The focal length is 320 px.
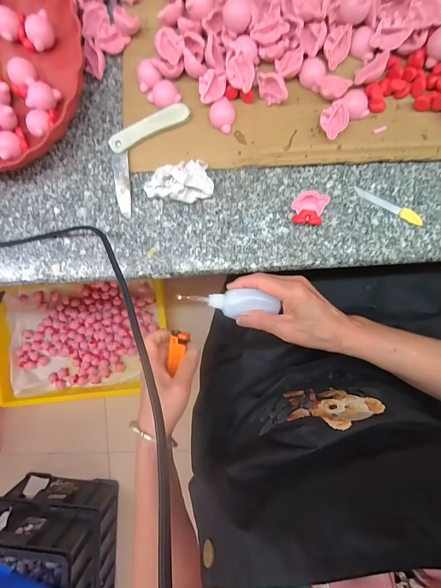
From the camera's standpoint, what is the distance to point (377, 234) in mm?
350

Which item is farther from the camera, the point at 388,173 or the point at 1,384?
the point at 1,384

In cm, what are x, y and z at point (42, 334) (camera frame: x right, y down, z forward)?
(-64.6, 14.6, 114.5)

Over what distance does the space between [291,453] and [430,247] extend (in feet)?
0.869

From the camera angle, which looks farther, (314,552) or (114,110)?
(114,110)

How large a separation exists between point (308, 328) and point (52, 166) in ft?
1.168

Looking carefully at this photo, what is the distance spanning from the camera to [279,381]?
41.6 centimetres

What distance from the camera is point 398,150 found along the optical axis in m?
0.339

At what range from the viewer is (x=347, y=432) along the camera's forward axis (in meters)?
0.264

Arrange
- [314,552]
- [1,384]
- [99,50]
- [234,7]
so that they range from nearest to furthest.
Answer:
[314,552] < [234,7] < [99,50] < [1,384]

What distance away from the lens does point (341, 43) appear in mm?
331

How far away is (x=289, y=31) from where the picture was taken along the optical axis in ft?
1.067

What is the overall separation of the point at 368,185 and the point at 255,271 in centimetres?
15.6

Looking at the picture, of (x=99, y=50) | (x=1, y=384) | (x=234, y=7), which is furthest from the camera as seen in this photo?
(x=1, y=384)

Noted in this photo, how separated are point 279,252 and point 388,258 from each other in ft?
0.395

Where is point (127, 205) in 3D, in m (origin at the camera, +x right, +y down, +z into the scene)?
(-0.109, -0.104, 0.371)

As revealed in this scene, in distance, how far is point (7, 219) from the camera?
1.267 feet

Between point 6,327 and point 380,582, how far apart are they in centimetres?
128.8

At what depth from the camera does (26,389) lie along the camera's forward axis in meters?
1.096

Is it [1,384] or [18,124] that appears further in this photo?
[1,384]

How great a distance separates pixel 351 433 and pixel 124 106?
1.366 ft

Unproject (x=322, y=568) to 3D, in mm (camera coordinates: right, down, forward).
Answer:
(59, 158, 182)

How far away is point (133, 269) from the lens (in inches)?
14.75
